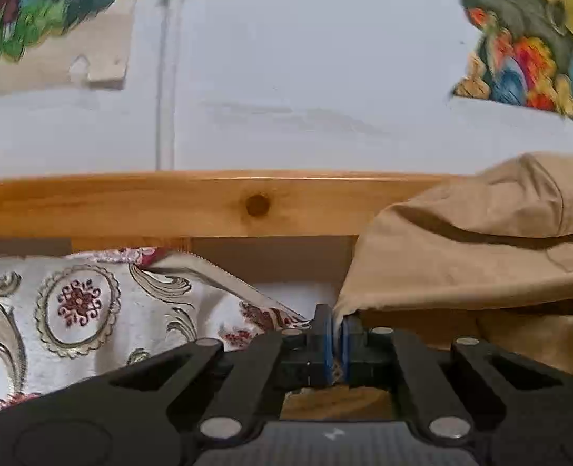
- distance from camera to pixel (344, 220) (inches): 13
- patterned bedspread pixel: (16, 329)
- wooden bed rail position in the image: (148, 205)
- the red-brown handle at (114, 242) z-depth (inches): red-brown handle not found
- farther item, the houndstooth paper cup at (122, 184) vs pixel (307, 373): not visible
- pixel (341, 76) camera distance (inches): 15
